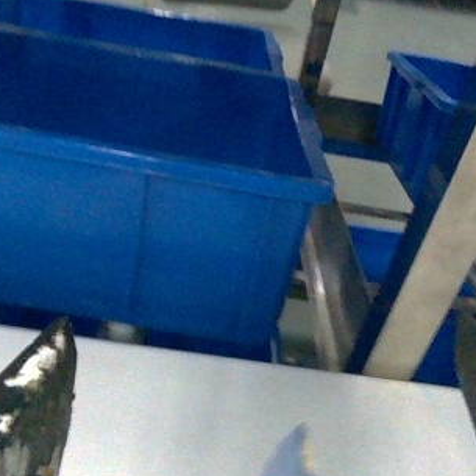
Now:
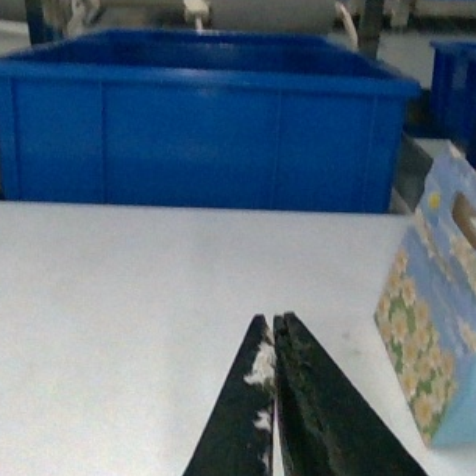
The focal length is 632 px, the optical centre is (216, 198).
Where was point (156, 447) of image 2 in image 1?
out of view
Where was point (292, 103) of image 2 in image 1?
[162, 189]
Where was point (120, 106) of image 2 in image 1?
out of view
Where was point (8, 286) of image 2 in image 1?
out of view
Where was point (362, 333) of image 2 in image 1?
out of view
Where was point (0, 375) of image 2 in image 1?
out of view
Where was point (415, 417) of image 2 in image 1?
out of view
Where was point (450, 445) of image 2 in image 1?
out of view
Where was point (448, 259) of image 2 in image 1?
out of view
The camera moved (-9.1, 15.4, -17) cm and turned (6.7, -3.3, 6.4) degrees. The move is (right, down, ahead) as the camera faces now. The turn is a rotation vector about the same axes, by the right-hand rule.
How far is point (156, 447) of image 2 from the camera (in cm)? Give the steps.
Same point in image 1: out of view, so can't triangulate
Depth: about 39.0 cm
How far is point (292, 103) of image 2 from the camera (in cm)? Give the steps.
Same point in image 1: (162, 189)
Lens distortion: small
Corrected for the turn = (162, 189) rotated by (-6.7, 3.3, -6.4) degrees = (202, 267)
Shift in y = 267 - 103 = 164 px
Pixels from centre = 267 - 198 = 69 px
Depth = (focal length * move down - pixels from centre * move ahead) / shift = (632 * 15.4 - 69 * (-17)) / 164 = (9732.8 - (-1173)) / 164 = 10905.8 / 164 = 66.5 cm
